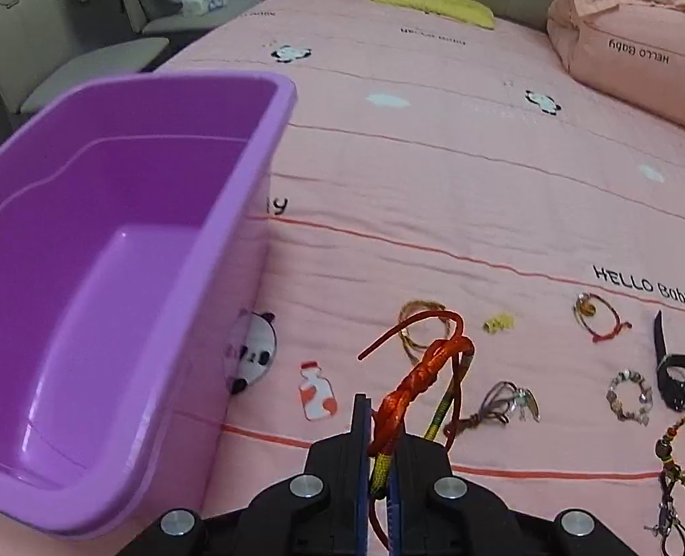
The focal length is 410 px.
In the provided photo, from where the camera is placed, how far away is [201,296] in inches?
6.50

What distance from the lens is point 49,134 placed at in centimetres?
29.9

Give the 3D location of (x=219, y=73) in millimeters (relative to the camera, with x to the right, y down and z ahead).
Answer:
(-114, -184, 326)

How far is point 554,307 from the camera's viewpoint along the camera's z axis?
0.410m

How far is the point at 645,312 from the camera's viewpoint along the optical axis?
417 mm

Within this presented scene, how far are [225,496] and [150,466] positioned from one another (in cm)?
17.5

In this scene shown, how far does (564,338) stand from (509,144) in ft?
1.315

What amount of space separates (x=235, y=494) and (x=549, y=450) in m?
0.262

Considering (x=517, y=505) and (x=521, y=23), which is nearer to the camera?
(x=517, y=505)

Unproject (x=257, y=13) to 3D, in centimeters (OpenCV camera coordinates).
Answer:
(-28.5, -83.8, 108.6)

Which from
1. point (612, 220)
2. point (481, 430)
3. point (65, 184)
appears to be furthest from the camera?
point (612, 220)

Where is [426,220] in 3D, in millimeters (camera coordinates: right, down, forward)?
(101, -71, 486)

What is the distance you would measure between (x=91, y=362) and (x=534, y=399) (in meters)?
0.411

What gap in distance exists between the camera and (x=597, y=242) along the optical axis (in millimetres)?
495

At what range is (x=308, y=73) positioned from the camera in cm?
76.3

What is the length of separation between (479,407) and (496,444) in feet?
0.119

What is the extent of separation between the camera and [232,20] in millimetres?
1052

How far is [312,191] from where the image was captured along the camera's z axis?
19.76 inches

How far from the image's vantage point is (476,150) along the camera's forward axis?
0.615 metres

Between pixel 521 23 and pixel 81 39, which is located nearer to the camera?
pixel 81 39

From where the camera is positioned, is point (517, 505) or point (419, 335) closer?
point (517, 505)

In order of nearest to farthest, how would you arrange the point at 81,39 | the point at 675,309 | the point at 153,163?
the point at 153,163 → the point at 675,309 → the point at 81,39

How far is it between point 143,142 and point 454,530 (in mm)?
424
